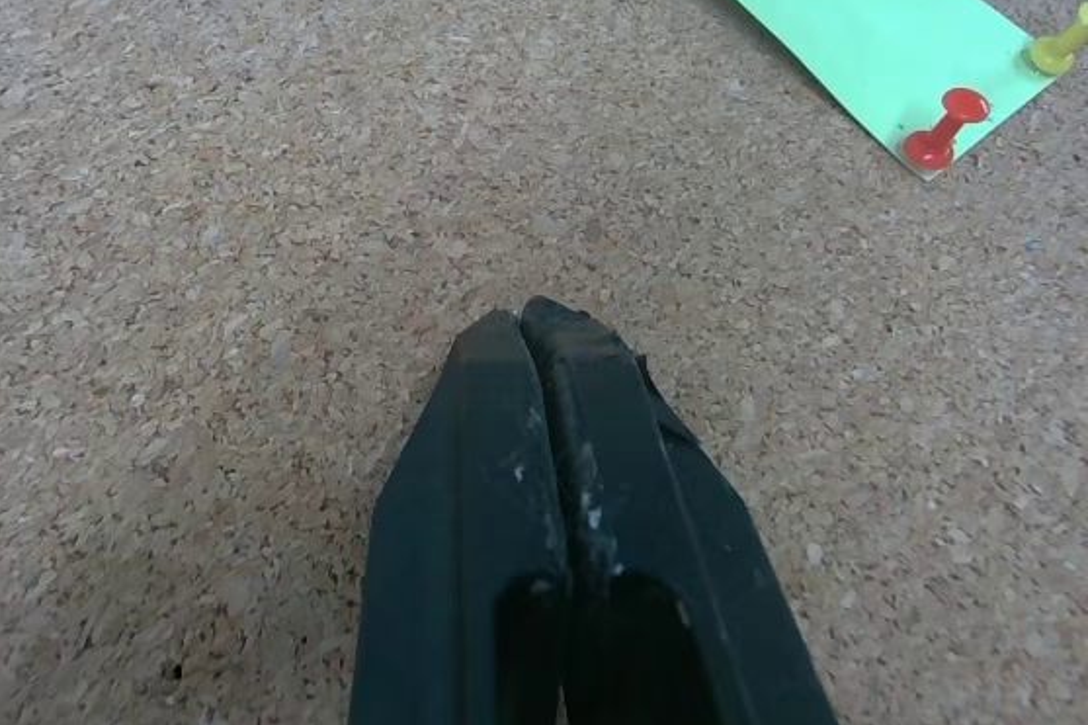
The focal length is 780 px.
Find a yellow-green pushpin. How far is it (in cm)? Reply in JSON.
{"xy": [1051, 53], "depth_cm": 14.5}
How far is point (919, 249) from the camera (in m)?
0.12
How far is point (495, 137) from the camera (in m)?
0.13
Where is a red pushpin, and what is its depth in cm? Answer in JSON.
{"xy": [928, 147], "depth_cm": 12.9}
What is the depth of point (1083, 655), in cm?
9.1
